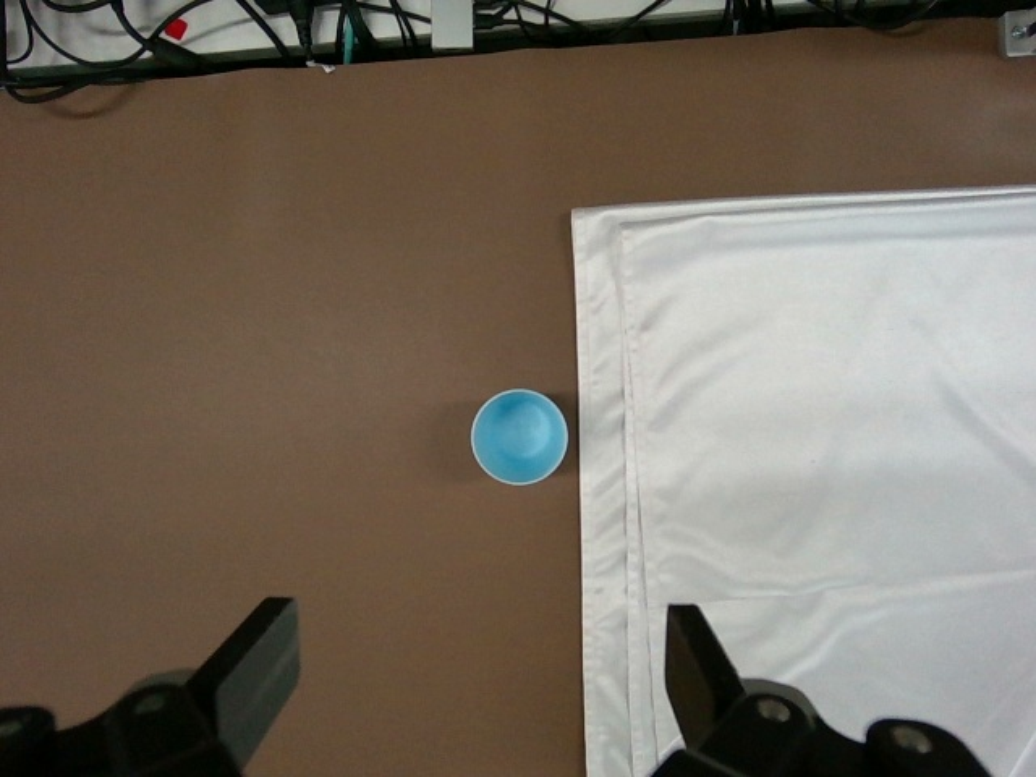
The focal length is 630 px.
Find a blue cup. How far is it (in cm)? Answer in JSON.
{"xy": [520, 433], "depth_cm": 56.7}
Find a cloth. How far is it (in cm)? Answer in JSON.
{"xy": [806, 368], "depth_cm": 57.4}
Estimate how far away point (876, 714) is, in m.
0.57
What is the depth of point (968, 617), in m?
0.57
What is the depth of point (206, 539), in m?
0.59
